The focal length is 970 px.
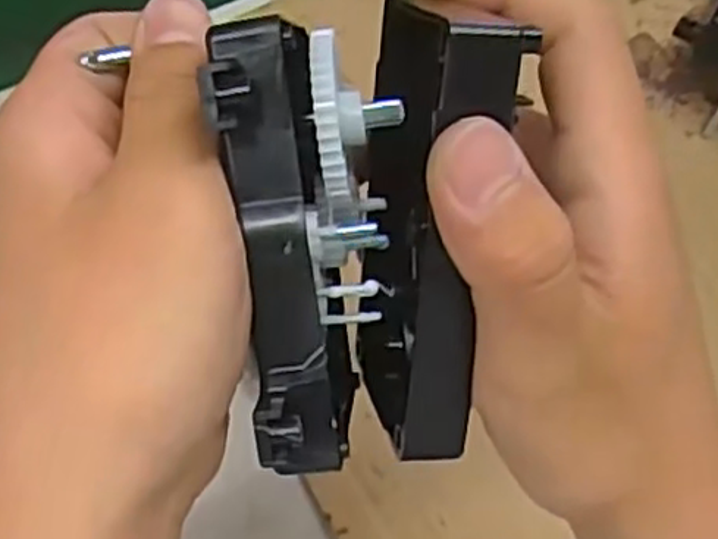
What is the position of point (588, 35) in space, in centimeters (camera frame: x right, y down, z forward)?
(5.3, -5.4, 23.4)

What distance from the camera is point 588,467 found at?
8.76 inches

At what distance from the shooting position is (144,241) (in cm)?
19.1

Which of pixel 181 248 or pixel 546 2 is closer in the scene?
pixel 181 248

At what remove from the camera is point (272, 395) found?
217 mm

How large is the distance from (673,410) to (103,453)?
13.1 centimetres

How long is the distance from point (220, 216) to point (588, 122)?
0.293ft

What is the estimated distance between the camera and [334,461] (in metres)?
0.219

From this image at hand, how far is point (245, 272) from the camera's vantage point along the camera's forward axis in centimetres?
20.6

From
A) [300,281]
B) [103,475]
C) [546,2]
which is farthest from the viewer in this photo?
[546,2]

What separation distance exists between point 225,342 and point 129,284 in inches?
0.94

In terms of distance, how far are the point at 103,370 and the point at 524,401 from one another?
91mm

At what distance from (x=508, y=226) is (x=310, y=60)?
6.0cm

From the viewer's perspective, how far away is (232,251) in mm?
202

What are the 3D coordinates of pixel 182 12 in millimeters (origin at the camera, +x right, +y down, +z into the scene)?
(-41, -60, 228)

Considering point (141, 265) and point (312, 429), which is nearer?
point (141, 265)

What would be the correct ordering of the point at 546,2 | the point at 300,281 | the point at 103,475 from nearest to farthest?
the point at 103,475 < the point at 300,281 < the point at 546,2

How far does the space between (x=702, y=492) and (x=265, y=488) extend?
0.220 metres

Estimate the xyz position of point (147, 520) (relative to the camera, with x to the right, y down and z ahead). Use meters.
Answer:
(-0.045, 0.053, 0.202)

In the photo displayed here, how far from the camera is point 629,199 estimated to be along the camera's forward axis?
0.225 metres

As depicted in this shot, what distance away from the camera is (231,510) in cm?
41.0

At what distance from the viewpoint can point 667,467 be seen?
0.231m

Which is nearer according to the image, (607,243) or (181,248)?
(181,248)
